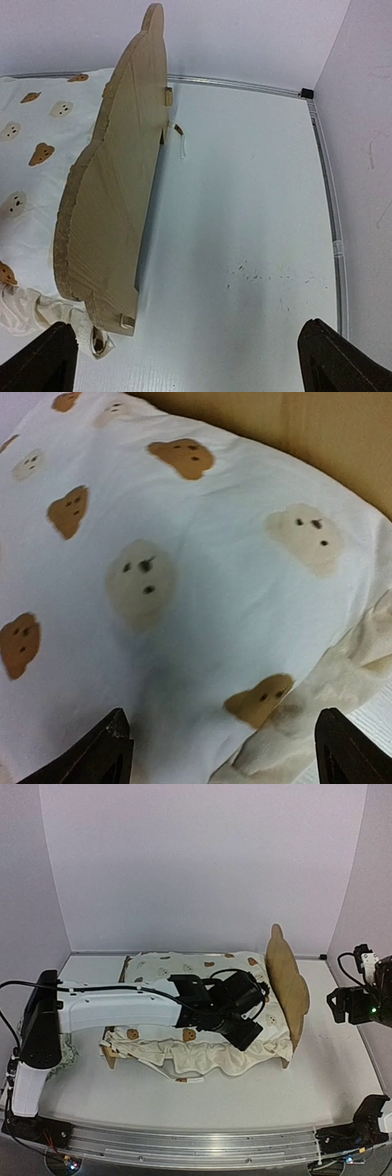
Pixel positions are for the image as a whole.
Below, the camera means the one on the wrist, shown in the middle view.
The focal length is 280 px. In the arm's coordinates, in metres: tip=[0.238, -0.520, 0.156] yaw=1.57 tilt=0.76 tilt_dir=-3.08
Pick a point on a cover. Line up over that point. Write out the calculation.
Cover: at (178, 580)
Going straight down, the gripper lands at: (229, 718)
Gap right in the image ≈ -0.020 m
Gap up in the image ≈ 0.058 m
Image right, in the arm's axes = (cos(yaw), sin(yaw)) = (cos(1.57), sin(1.57)) = (0.001, 1.000)
Image up, in the arm's axes = (-sin(yaw), cos(yaw)) = (-1.000, 0.001)
Move = gap right × image right + gap up × image up = -0.020 × (0.001, 1.000) + 0.058 × (-1.000, 0.001) = (-0.058, -0.020) m
Target = tip + move = (0.238, -0.520) + (-0.058, -0.020) = (0.180, -0.540) m
Distance to move = √((-0.058)² + (-0.020)²) = 0.061 m
Lined up to begin with (within 0.02 m)? 0.061 ≥ 0.02, so no
